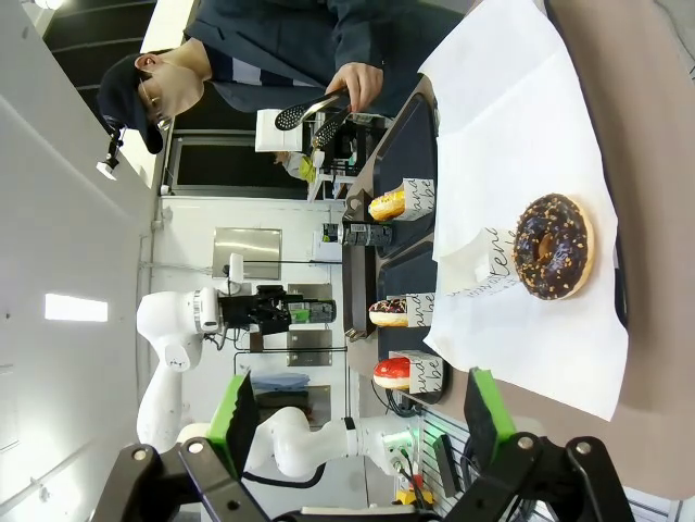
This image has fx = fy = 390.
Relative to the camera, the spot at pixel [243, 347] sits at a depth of 4.295 m.
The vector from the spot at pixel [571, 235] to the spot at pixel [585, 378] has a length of 0.116 m.
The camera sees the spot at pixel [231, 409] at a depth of 0.111 m.
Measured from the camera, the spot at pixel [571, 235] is 0.277 m away.
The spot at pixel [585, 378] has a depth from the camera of 0.268 m.
